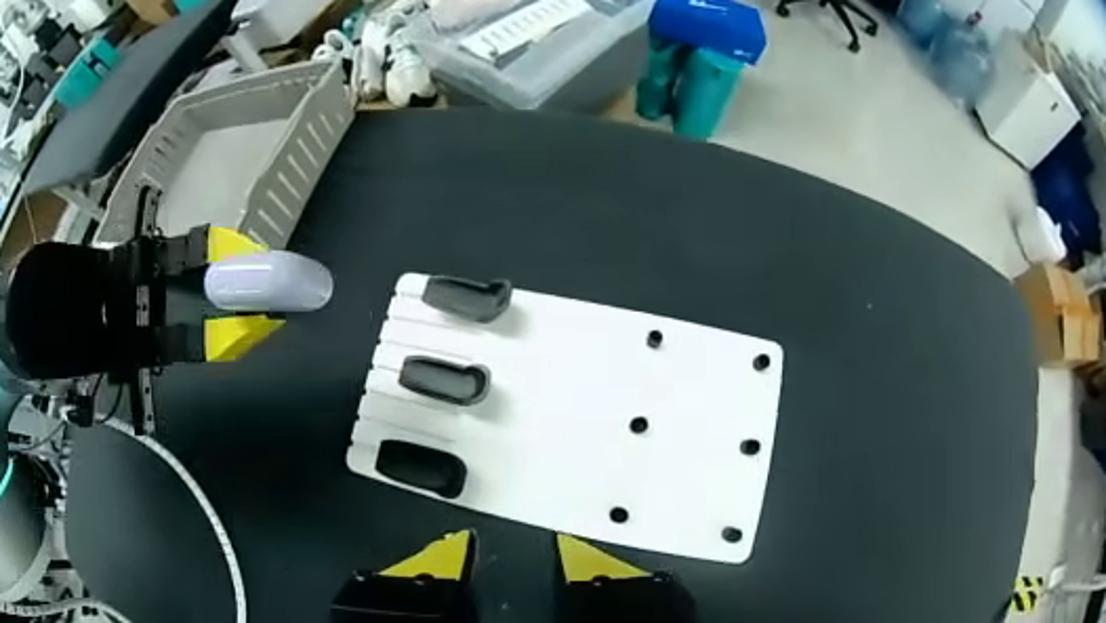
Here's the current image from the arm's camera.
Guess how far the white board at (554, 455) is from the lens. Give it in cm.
Approximately 29.1 cm.
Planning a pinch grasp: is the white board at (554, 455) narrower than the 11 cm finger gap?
Nope.
